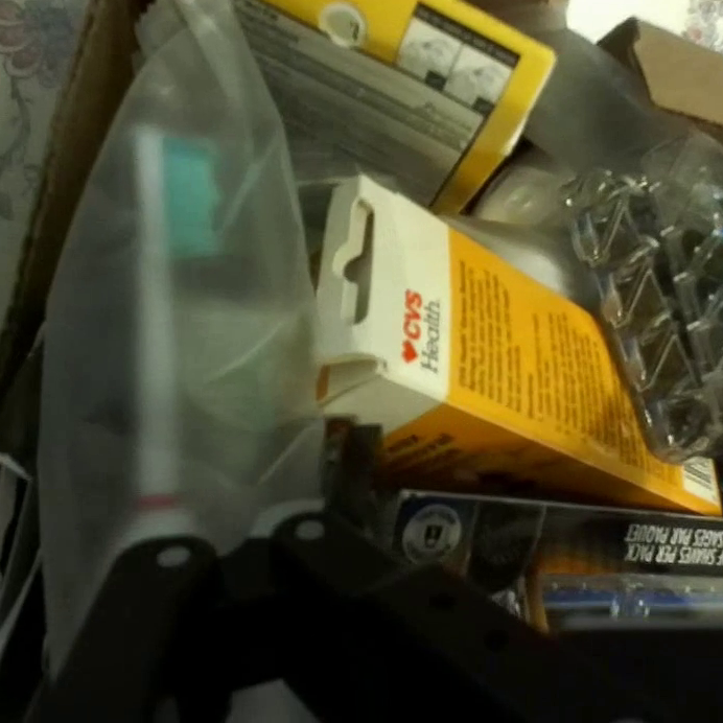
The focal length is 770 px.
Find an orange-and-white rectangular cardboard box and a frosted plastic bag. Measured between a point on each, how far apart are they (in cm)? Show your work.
Orange-and-white rectangular cardboard box: at (463, 355), depth ≈ 16.6 cm
Frosted plastic bag: at (179, 444), depth ≈ 12.2 cm
Gap in the image plane ≈ 4.8 cm
Depth gap = 16.6 - 12.2 = 4.4 cm
Total distance = sqrt(gap in the image plane^2 + depth gap^2) = sqrt(4.8^2 + 4.4^2) = 6.5 cm
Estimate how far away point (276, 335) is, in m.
0.137
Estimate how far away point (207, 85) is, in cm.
14.0
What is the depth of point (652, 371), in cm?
20.9
